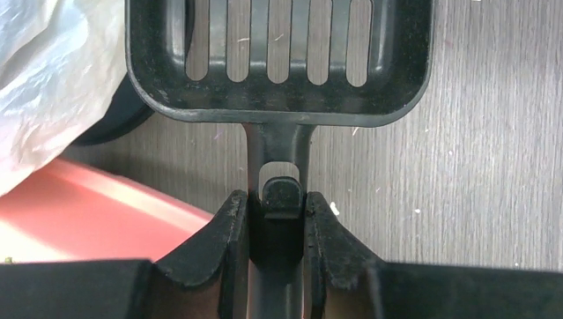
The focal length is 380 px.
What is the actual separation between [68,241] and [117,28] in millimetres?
114

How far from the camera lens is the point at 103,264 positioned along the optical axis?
3.5cm

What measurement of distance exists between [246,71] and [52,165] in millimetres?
183

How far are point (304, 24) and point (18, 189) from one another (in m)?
0.197

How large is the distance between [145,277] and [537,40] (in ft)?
1.013

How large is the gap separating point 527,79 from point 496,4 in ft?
0.188

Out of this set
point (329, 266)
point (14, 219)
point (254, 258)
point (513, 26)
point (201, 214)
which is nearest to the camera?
point (329, 266)

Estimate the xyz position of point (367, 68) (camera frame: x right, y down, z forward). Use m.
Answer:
(0.034, -0.036, 0.149)

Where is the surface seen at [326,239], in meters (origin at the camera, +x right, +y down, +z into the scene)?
(0.011, 0.019, 0.094)

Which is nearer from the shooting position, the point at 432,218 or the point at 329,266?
the point at 329,266

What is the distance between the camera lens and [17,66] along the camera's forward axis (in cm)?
14.9

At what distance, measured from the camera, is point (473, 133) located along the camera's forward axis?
0.904ft

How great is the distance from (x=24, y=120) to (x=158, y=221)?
10.3 cm

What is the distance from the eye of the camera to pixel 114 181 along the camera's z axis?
0.248 metres

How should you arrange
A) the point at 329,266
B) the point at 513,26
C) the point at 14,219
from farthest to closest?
the point at 513,26, the point at 14,219, the point at 329,266

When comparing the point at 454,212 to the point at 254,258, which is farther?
the point at 454,212

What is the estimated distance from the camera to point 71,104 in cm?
16.6

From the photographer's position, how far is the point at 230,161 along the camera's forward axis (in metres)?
0.318

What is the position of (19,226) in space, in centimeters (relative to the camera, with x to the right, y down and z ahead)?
(-13.8, 3.6, 19.9)

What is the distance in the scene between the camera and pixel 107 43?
0.547 feet

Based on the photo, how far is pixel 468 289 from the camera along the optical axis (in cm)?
3.3

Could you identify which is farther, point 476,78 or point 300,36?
point 476,78

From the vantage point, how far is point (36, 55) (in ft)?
0.499
